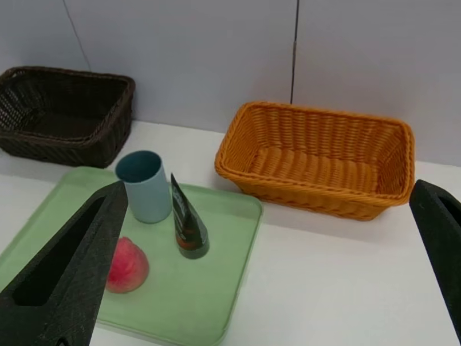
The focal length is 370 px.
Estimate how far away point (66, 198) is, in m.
0.66
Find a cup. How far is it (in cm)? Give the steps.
Position in the image: (139, 168)
Opposite edges: (132, 152), (160, 220)
Size in pixels = sqrt((160 - 132)^2 + (220 - 152)^2) = 74 px
True size ≈ 11.7 cm
Depth = focal length * true size / size in pixels = 370 * 11.7 / 74 = 58.5 cm
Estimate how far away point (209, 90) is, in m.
0.69
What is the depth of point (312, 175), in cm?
65.5
